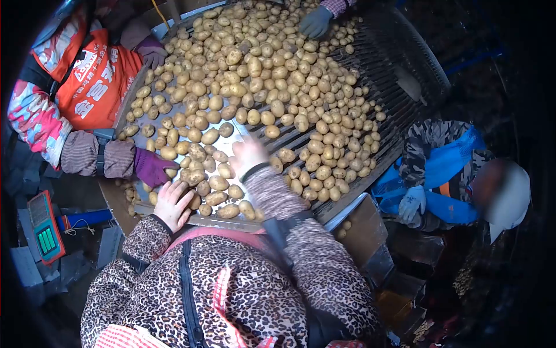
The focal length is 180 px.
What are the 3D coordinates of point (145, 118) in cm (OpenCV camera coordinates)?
(-43.8, -19.6, 47.0)

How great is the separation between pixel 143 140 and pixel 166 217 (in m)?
0.292

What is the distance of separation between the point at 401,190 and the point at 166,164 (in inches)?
34.80

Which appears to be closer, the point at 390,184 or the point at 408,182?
the point at 408,182

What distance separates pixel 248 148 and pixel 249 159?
0.096 ft

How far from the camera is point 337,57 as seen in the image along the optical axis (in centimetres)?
63.2

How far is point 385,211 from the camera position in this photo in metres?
0.734

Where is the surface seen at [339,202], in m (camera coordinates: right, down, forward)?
(0.220, 0.087, 0.559)

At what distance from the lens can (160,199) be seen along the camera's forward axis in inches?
15.46

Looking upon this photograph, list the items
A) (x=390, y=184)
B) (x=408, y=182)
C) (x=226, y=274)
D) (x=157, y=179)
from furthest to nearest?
1. (x=390, y=184)
2. (x=408, y=182)
3. (x=157, y=179)
4. (x=226, y=274)

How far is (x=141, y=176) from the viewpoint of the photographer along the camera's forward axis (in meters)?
0.389

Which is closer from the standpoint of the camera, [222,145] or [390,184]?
[222,145]

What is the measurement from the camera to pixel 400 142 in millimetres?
682

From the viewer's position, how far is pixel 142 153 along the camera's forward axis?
0.382m

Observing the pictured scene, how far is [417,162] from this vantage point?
0.482 meters

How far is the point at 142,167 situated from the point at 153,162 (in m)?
0.035

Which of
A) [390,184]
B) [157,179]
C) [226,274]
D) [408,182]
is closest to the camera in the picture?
[226,274]

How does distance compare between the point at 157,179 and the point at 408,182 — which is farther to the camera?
the point at 408,182

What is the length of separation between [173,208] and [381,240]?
0.744m

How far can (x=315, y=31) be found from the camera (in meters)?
0.493

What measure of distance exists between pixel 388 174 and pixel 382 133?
0.601 ft

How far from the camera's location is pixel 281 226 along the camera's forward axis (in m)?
0.361

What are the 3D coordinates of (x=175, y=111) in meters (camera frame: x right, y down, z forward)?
(-0.326, -0.216, 0.500)
